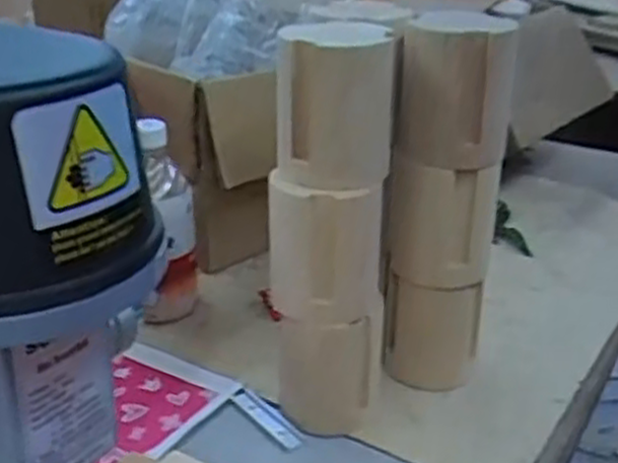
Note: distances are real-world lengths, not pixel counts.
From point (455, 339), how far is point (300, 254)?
0.196m

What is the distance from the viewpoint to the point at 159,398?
66.1cm

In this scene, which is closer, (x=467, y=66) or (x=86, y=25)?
(x=467, y=66)

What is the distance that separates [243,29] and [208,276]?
26.1 centimetres

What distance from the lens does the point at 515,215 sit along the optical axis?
96.7 cm

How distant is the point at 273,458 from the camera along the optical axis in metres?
0.606

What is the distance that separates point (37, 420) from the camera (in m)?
0.260

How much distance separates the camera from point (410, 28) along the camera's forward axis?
0.569 metres

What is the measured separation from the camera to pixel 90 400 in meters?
0.277

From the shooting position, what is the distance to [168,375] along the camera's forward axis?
2.271 feet

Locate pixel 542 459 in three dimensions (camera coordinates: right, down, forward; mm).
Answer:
(177, 173, 616)

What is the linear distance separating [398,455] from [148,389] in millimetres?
214

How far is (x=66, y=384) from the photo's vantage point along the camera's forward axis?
26.5 cm

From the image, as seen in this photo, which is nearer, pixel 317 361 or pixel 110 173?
pixel 110 173

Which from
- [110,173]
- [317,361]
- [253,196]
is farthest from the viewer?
[253,196]

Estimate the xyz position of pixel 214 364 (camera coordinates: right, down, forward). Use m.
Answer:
(-0.082, 0.116, 0.706)

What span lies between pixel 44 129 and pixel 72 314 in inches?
2.02

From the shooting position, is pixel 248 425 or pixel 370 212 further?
pixel 248 425

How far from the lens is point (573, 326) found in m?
0.791

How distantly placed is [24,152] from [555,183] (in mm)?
935

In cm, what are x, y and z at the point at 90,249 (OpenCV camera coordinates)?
(-6.0, 0.5, 22.5)

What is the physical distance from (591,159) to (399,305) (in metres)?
0.669

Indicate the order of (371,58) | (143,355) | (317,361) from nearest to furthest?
1. (371,58)
2. (317,361)
3. (143,355)
